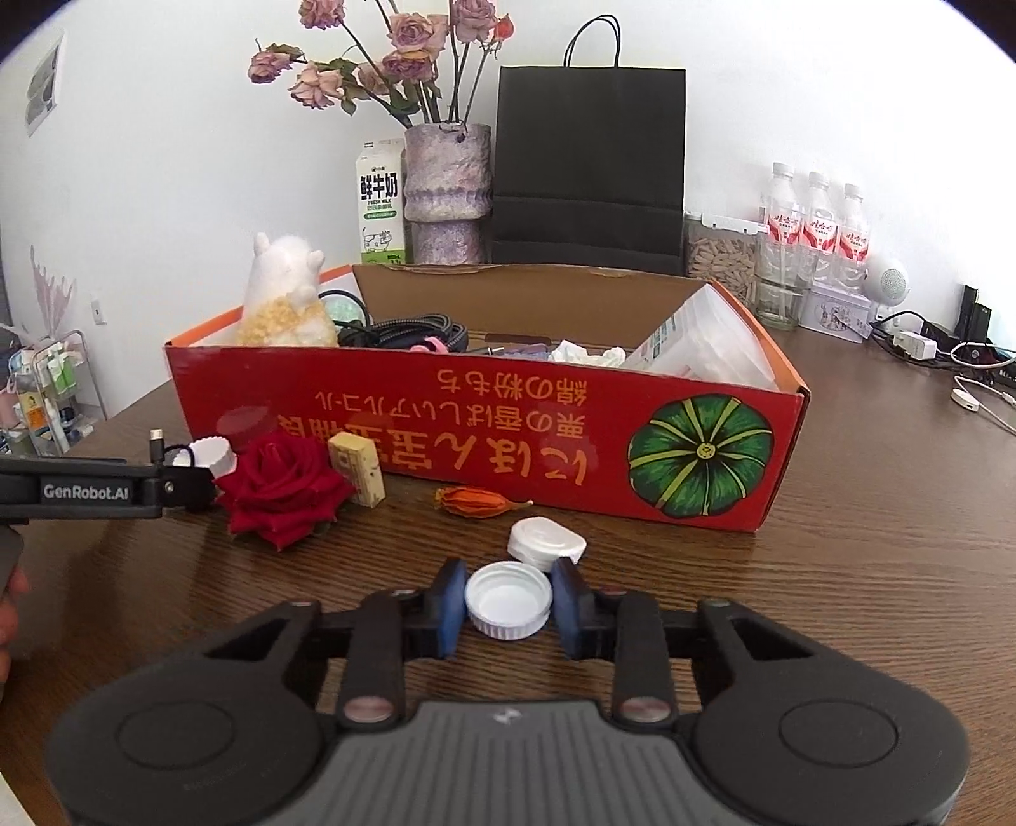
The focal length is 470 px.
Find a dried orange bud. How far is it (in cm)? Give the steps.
Location: (477, 502)
Edge pixels: (434, 500), (526, 506)
Size in pixels = sqrt((526 - 434)^2 + (506 - 500)^2) = 92 px
Actual size ≈ 4.1 cm
Depth = focal length * actual size / size in pixels = 470 * 4.1 / 92 = 20.9 cm
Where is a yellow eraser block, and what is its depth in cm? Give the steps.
Location: (359, 471)
Edge pixels: (347, 432), (367, 507)
Size in pixels = sqrt((367 - 347)^2 + (507 - 432)^2) = 78 px
Actual size ≈ 3.5 cm
Depth = focal length * actual size / size in pixels = 470 * 3.5 / 78 = 21.1 cm
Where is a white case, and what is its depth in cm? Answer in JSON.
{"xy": [547, 541], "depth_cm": 17.6}
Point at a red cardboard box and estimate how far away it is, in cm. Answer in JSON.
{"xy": [445, 413], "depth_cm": 19.5}
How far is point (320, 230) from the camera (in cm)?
76.9
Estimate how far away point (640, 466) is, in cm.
18.8
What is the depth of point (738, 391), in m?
0.160
